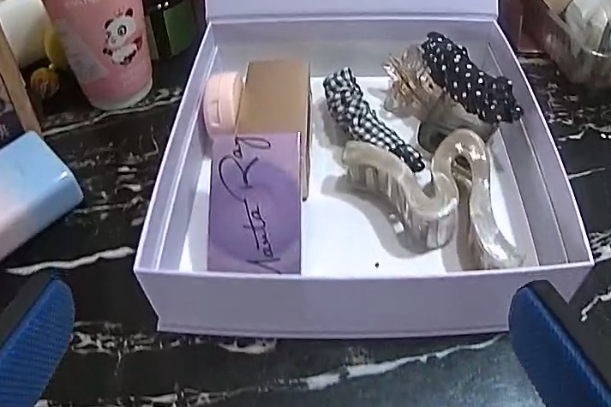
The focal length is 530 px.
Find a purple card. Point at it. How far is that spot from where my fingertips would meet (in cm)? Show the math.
Where the fingertips would meet: pixel (284, 264), depth ≈ 13.1 cm
Purple card: pixel (256, 199), depth ≈ 28.4 cm
Forward = object depth - fingertip depth = 28.4 - 13.1 = 15.3 cm
Right of the fingertips ≈ -1.5 cm
Down from the fingertips ≈ 0.4 cm
Straight-line distance = √(forward² + right² + down²) = √(15.3² + (-1.5)² + 0.4²) = 15.4 cm
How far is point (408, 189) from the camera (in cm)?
28.5
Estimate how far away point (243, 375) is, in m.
0.250
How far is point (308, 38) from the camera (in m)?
0.400
